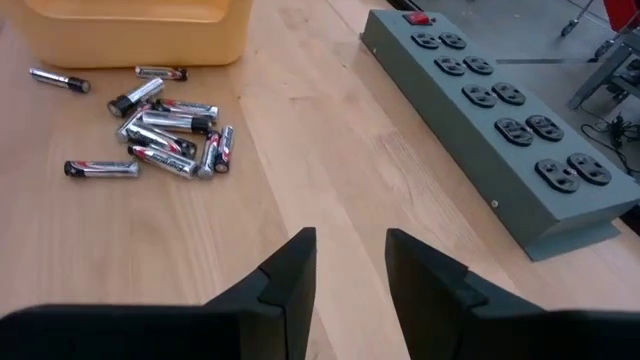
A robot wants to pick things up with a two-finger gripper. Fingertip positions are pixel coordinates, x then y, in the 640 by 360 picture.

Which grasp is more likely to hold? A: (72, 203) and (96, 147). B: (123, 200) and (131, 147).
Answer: A

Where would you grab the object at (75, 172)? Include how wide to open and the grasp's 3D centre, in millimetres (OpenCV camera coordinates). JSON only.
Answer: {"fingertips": [[86, 197], [109, 153]], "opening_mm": 39, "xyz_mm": [-149, -6, 214]}

